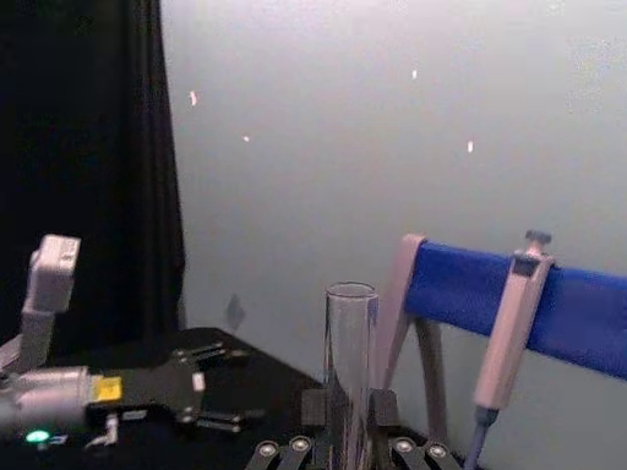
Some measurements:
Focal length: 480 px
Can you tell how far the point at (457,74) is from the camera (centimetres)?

Approx. 52.3 centimetres

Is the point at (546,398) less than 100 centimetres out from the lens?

Yes

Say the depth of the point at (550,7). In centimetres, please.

Approx. 44.4 centimetres

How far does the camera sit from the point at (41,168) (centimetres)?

Approx. 91.3 centimetres

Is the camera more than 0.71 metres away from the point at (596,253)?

No

